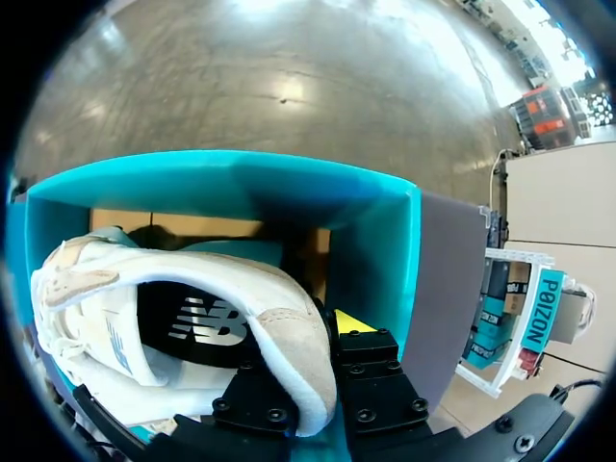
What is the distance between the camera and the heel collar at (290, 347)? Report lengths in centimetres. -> 6.3 cm.
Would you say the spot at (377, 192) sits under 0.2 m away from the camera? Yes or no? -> Yes.
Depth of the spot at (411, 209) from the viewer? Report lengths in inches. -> 3.5 in.
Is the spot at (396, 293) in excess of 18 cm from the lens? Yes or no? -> No.
